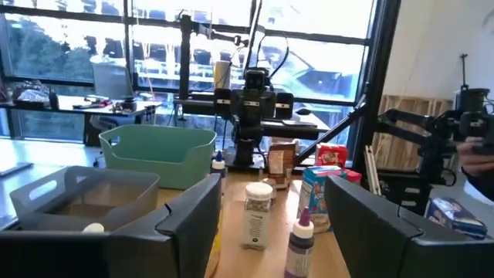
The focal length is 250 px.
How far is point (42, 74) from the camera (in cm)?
319.6
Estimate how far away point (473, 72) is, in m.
3.194
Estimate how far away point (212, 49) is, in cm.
320.2
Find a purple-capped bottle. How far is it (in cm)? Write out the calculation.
Location: (301, 242)
Endpoints: (288, 241), (312, 244)
Apparent size = sqrt((312 - 288)^2 + (244 - 241)^2) = 24 px
Actual size: about 3.2 cm
Distance from the camera = focal length * actual size / apparent size = 250 * 3.2 / 24 = 33.3 cm
